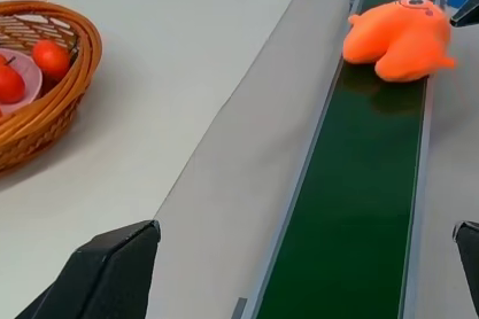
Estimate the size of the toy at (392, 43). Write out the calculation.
True size ≈ 8.7 cm
Edges: (344, 56), (450, 29)
Size in pixels = √((450 − 344)² + (56 − 29)²) = 109 px
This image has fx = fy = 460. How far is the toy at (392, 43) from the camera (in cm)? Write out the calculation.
Distance from the camera = focal length × true size / size in pixels = 460 × 8.7 / 109 = 36.7 cm
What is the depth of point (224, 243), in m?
0.363
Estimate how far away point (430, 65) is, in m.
0.365
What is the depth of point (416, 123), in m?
0.351
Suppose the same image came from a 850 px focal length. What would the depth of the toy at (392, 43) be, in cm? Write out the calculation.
Distance from the camera = focal length × true size / size in pixels = 850 × 8.7 / 109 = 67.8 cm
